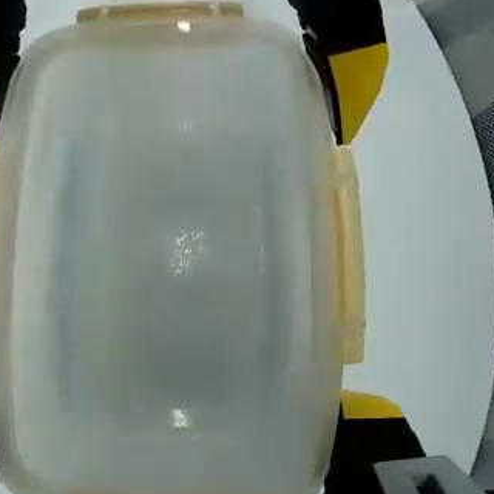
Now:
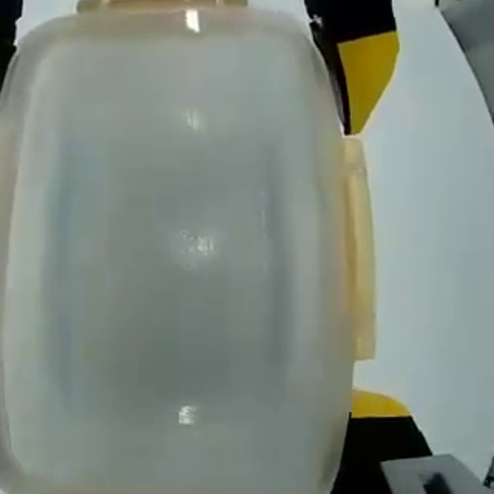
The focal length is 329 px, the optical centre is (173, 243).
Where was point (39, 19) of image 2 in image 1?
[40, 30]
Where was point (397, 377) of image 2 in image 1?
[384, 381]
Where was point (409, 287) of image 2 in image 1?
[397, 292]
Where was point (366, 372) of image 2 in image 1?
[355, 375]
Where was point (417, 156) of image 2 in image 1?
[407, 161]
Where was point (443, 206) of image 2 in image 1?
[434, 210]
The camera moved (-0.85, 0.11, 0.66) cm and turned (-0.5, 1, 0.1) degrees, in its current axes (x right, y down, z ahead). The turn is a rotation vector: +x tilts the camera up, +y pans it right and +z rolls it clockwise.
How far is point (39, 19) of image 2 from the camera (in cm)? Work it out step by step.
In image 1: (40, 30)
Lens distortion: too large to triangulate
Estimated depth ≈ 18.9 cm
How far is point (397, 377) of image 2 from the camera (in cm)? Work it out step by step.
In image 1: (384, 381)
Lens distortion: too large to triangulate
Estimated depth ≈ 13.5 cm
